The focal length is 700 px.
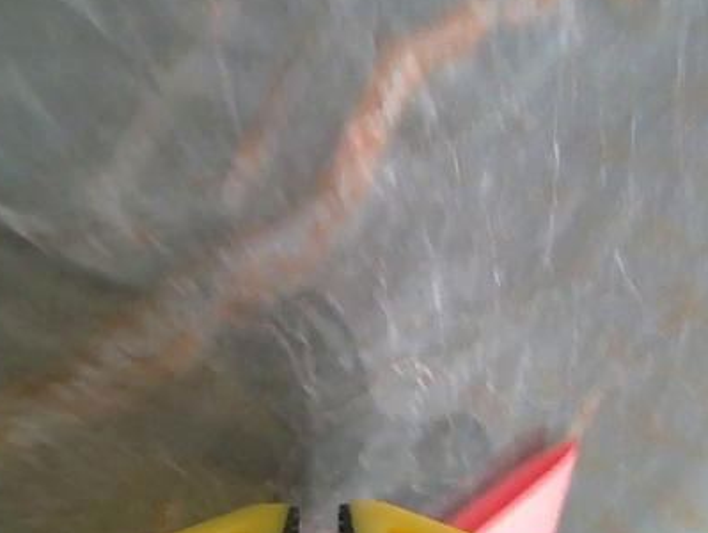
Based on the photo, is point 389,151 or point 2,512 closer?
point 2,512

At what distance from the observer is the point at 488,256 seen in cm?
11.0

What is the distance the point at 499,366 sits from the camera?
0.125 metres

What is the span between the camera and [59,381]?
61 mm

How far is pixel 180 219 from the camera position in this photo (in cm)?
6.5

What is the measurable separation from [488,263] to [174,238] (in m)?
0.059

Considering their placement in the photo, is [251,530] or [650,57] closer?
[251,530]

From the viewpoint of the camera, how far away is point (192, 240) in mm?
67

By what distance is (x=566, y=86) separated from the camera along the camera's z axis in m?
0.110

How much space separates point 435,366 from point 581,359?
0.190ft

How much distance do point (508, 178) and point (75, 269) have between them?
0.068 m

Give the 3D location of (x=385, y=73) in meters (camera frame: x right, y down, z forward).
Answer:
(0.004, -0.022, 0.079)

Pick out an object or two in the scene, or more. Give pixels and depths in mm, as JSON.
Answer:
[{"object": "paper", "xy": [529, 501], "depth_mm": 152}]

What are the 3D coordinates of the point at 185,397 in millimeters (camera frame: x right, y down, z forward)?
(-18, 14, 73)

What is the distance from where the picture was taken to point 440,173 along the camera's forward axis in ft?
0.306

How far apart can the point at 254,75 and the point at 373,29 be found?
1.7 cm

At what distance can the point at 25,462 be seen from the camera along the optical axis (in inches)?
2.40

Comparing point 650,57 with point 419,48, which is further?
point 650,57
